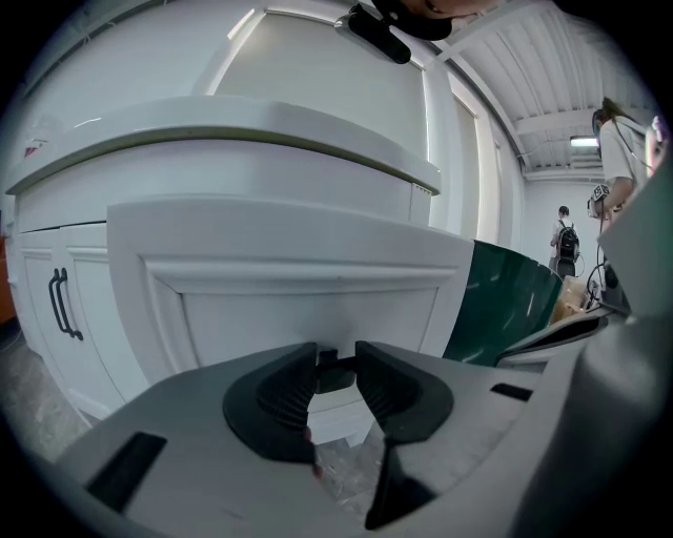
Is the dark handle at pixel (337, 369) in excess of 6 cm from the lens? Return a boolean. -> true
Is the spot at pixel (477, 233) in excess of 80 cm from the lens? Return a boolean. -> true
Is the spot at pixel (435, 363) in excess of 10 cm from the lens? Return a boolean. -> false
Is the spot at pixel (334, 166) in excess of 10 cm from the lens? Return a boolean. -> true
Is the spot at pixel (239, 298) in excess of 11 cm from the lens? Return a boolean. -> false
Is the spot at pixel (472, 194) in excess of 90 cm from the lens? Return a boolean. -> true
